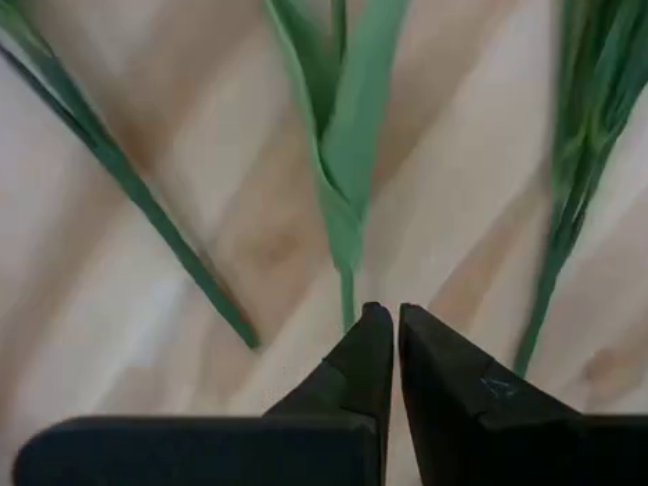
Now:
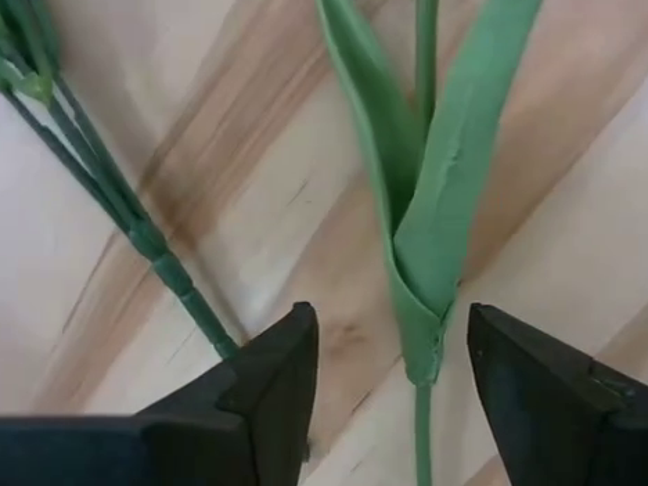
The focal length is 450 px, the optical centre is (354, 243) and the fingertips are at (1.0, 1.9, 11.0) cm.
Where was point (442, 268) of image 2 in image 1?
[357, 171]
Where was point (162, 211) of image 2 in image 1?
[125, 140]
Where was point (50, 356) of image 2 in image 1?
[19, 273]
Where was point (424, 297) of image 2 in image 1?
[344, 194]
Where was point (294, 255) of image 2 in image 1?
[239, 175]
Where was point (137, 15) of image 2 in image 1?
out of view
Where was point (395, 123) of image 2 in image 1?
[318, 61]
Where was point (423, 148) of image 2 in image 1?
[338, 79]
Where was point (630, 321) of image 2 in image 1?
[496, 219]
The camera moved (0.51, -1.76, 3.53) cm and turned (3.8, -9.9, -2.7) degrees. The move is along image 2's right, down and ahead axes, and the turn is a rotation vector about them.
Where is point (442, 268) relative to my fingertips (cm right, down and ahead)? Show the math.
Match in image 1: (357, 171)
Lens distortion: small
With the camera's turn undone = (357, 171) rotated by (-3.8, 9.9, 2.7) degrees = (438, 203)
Parallax in y = 203 - 268 = -65 px
Pixels from centre = 203 - 243 = -40 px
Depth = (focal length * move down - pixels from centre * move ahead) / parallax = (450 * (-1.76) - (-40) * 3.53) / (-65) = (-792 - (-141.2)) / (-65) = -650.8 / (-65) = 10.0 cm
Right of the camera = (x - centre x) * depth / focal length = (442 - 354) * 10.0 / 450 = 2.0 cm
Down from the camera = (y - centre y) * depth / focal length = (268 - 243) * 10.0 / 450 = 0.6 cm
From the fingertips = (right, down, depth) - fingertips = (2.0, 0.6, 10.0) - (1.0, 1.9, 11.0) = (1.0, -1.3, -1.0) cm
Is that point where the fingertips would close? maybe
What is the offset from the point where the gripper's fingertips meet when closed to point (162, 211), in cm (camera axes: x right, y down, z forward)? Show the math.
Match in image 1: (125, 140)
Lens distortion: small
With the camera's turn undone = (125, 140) rotated by (-3.8, 9.9, 2.7) degrees = (222, 169)
Parallax in x = 222 - 162 = 60 px
Pixels from centre = 222 - 354 = -132 px
Depth = (focal length * move right - pixels from centre * move ahead) / parallax = (450 * 0.51 - (-132) * 3.53) / 60 = (229.5 - (-465.96)) / 60 = 695.46 / 60 = 11.6 cm
Right of the camera = (x - centre x) * depth / focal length = (162 - 354) * 11.6 / 450 = -4.9 cm
Down from the camera = (y - centre y) * depth / focal length = (211 - 243) * 11.6 / 450 = -0.8 cm
From the fingertips = (right, down, depth) - fingertips = (-4.9, -0.8, 11.6) - (1.0, 1.9, 11.0) = (-5.9, -2.7, 0.6) cm
Is that point where the fingertips would close? no
